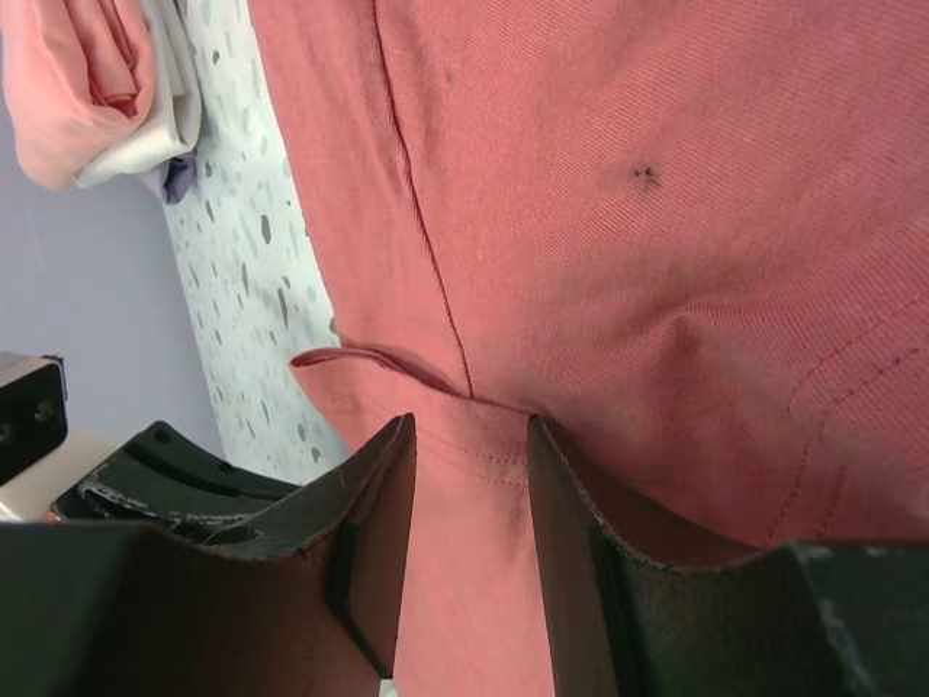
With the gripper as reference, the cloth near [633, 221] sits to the right.
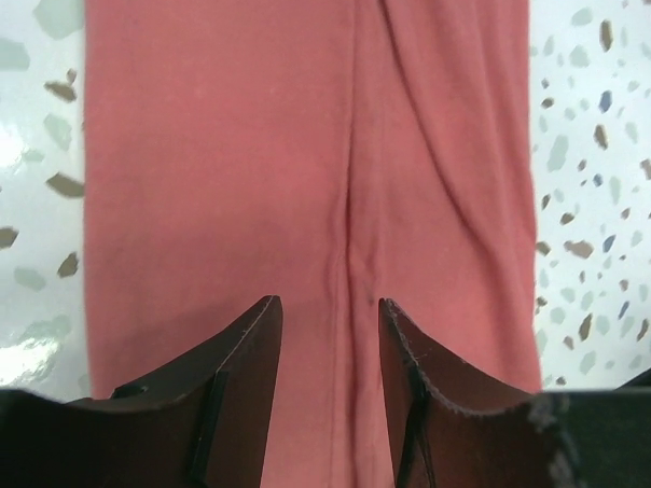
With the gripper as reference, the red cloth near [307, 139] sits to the left.
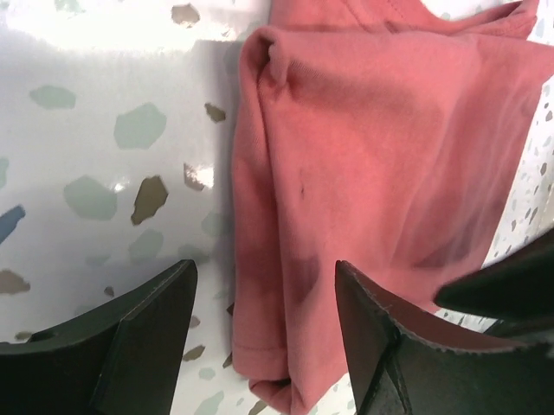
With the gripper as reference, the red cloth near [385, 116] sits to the right.
